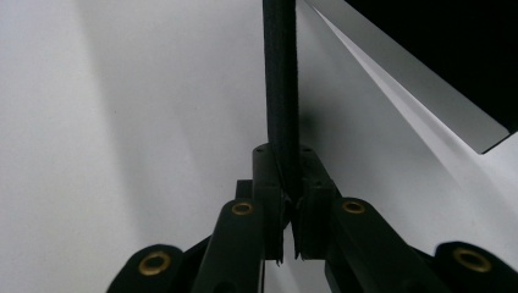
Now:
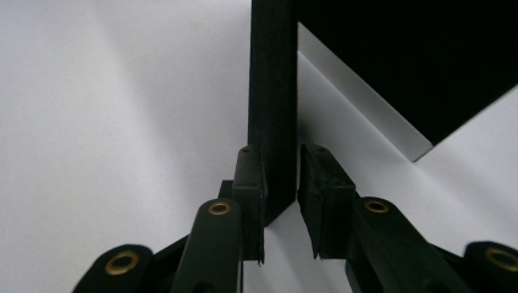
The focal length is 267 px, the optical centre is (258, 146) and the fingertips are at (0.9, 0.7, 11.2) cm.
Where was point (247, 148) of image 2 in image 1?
[261, 147]
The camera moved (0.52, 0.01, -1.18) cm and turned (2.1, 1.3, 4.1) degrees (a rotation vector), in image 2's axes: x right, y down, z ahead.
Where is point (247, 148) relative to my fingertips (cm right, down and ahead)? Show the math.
In image 1: (261, 147)
Lens distortion: small
Corrected for the turn = (261, 147) rotated by (-2.1, -1.3, -4.1) degrees = (255, 157)
Shift in y = 157 − 148 = 9 px, too small to triangulate
Depth by eye ≈ 10.0 cm
Right of the camera = (x − centre x) × depth / focal length = (247 − 258) × 10.0 / 267 = -0.4 cm
Down from the camera = (y − centre y) × depth / focal length = (148 − 146) × 10.0 / 267 = 0.1 cm
From the fingertips = (right, down, depth) − fingertips = (-0.4, 0.1, 10.0) − (0.9, 0.7, 11.2) = (-1.3, -0.6, -1.2) cm
Between the fingers? yes
